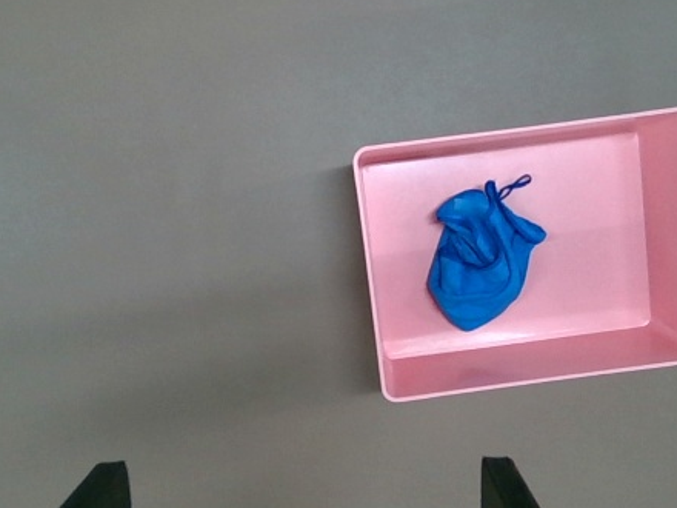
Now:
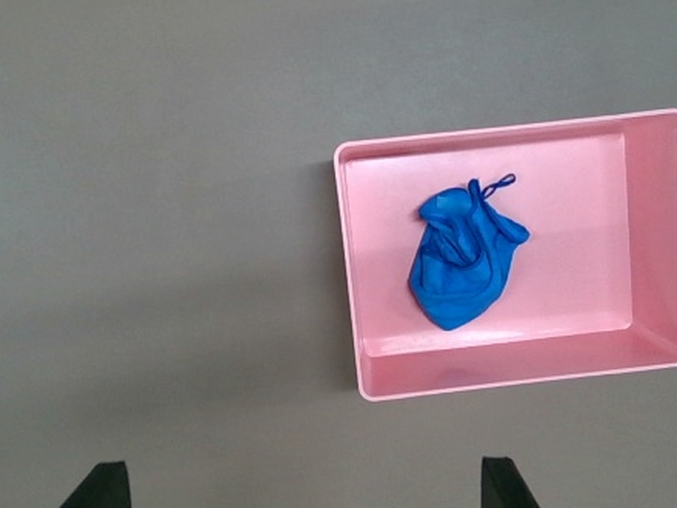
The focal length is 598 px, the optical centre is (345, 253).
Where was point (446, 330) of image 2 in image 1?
[466, 331]
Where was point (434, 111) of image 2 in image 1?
[449, 115]
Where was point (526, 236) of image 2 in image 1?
[543, 236]
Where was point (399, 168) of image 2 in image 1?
[416, 171]
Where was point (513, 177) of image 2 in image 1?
[528, 178]
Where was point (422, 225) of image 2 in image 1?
[439, 227]
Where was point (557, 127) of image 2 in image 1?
[573, 127]
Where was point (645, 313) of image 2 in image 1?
[663, 310]
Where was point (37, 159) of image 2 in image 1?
[60, 170]
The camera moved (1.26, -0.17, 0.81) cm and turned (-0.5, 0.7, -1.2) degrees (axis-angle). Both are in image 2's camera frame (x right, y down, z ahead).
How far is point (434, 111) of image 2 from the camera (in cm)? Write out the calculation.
Same point in image 1: (449, 115)
Lens distortion: small
Corrected for the turn = (449, 115) rotated by (0.5, -0.7, 1.2) degrees = (445, 112)
Parallax in x = 445 - 434 = 11 px
Pixels from centre = 445 - 345 = 100 px
Depth = (focal length * move right - pixels from centre * move ahead) / parallax = (598 * 1.26 - 100 * 0.81) / 11 = (753.48 - 81) / 11 = 672.48 / 11 = 61.1 cm
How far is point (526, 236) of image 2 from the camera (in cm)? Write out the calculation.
Same point in image 1: (543, 236)
Lens distortion: small
Corrected for the turn = (543, 236) rotated by (0.5, -0.7, 1.2) degrees = (535, 235)
Parallax in x = 535 - 526 = 9 px, too small to triangulate
Depth by eye ≈ 62.0 cm
